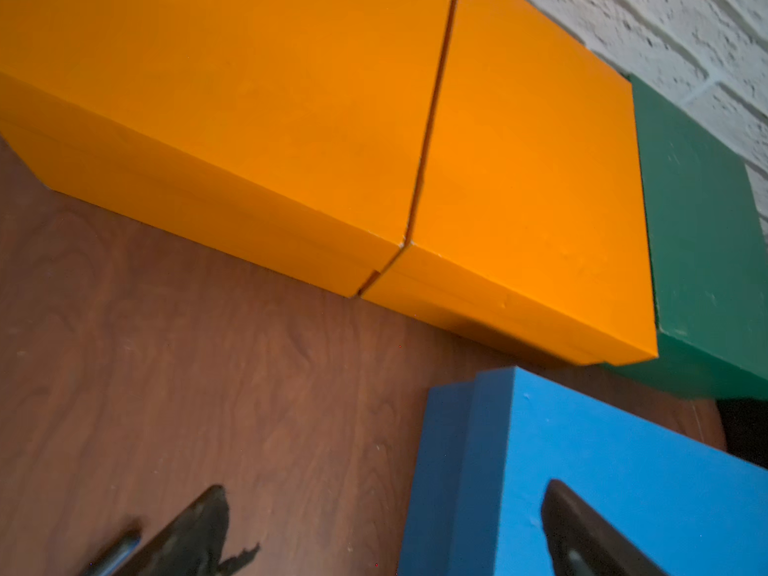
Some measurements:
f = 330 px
Along the gripper's pointing direction, how far is the fingertip plane from the orange box at (521, 264) in centimeters? Answer: 16.9 centimeters.
How far is the dark green shoebox from where the picture was taken in centimeters? Answer: 33.5 centimeters.
How far above or below the gripper's pointing line is the orange box at (521, 264) in the wrist camera image in centimeters? Answer: 0.2 centimeters up.
